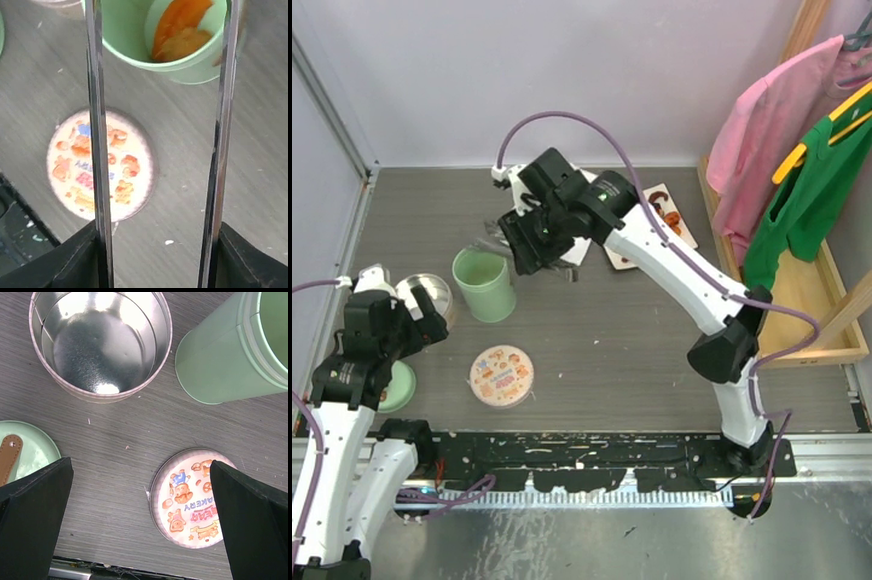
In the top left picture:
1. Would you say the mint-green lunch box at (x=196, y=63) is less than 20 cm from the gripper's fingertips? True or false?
true
